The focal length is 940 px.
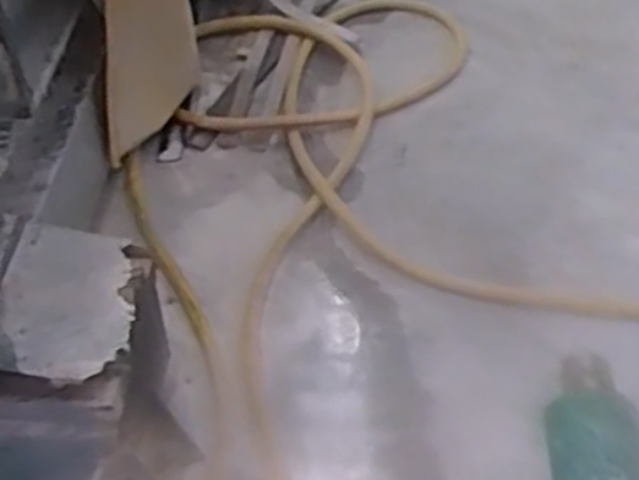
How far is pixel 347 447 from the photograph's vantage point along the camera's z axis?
1.573 m

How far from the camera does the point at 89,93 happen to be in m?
1.808

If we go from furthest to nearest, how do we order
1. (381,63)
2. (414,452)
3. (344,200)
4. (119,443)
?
1. (381,63)
2. (344,200)
3. (414,452)
4. (119,443)

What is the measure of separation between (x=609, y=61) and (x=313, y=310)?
1006mm

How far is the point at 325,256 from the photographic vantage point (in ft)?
6.066

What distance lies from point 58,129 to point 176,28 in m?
0.295

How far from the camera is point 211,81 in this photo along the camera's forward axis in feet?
7.192

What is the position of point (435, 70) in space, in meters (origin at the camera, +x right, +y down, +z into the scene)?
(0.279, -0.409, 2.250)

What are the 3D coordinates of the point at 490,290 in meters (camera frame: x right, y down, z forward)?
(0.328, 0.097, 1.798)

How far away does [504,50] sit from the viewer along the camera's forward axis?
2295 millimetres

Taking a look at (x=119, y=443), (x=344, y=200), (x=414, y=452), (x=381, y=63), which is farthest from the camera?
(x=381, y=63)

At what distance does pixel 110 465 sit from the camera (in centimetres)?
129.6

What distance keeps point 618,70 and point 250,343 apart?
1126 mm

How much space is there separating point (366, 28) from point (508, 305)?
0.927 meters

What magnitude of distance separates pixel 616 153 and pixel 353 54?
2.250 ft

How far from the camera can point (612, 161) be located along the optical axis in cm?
201.3

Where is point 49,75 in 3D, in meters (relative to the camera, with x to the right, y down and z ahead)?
(-0.472, -0.288, 1.638)

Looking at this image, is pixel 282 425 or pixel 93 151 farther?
pixel 93 151

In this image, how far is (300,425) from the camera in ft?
5.287

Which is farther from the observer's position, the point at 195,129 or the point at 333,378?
the point at 195,129

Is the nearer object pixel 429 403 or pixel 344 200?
pixel 429 403

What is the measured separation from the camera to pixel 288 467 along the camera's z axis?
1.557 meters

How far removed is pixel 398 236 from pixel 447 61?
1.923ft
